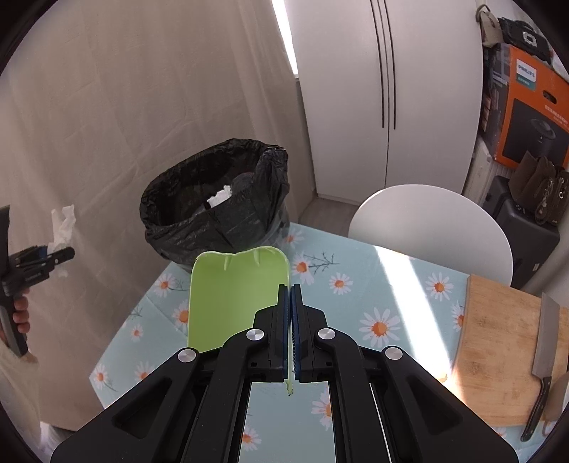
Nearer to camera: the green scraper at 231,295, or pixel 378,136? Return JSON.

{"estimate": "green scraper at 231,295"}

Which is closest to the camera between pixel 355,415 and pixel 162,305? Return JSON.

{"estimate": "pixel 355,415"}

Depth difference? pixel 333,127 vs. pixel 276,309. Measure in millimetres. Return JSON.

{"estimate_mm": 1046}

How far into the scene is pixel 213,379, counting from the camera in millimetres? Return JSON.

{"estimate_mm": 54}

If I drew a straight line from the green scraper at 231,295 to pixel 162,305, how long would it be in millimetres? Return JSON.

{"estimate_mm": 341}

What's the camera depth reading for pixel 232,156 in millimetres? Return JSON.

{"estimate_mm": 411}

